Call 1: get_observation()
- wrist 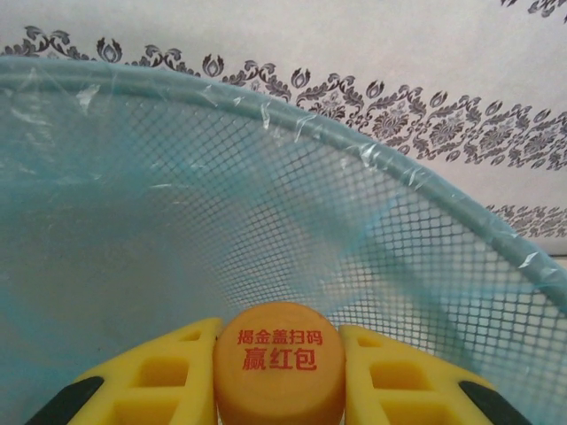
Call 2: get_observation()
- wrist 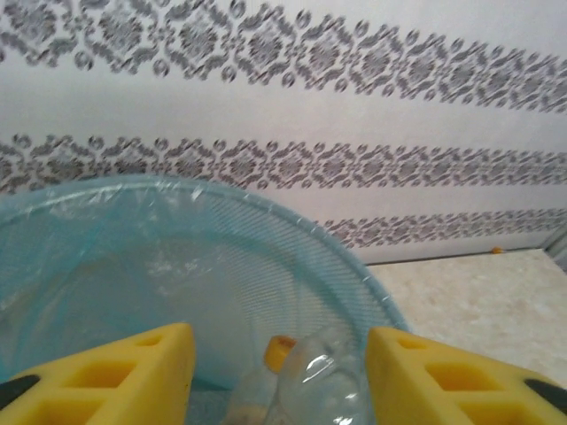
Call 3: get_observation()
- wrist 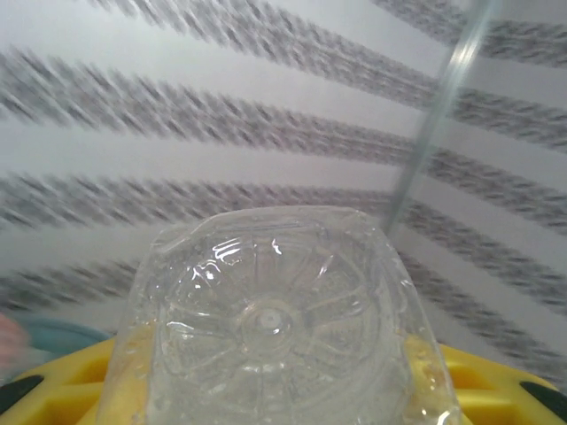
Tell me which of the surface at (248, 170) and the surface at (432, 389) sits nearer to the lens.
the surface at (432, 389)

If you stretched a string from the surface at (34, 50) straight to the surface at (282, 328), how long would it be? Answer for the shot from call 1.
approx. 21.2 centimetres

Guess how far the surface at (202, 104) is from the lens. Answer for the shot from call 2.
approx. 33.6 centimetres

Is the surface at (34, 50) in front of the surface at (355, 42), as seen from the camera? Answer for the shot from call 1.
yep

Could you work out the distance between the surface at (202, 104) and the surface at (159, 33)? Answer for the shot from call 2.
approx. 7.2 centimetres

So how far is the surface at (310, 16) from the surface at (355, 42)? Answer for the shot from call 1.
approx. 3.7 centimetres

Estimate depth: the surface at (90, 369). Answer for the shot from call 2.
approx. 7.0 centimetres

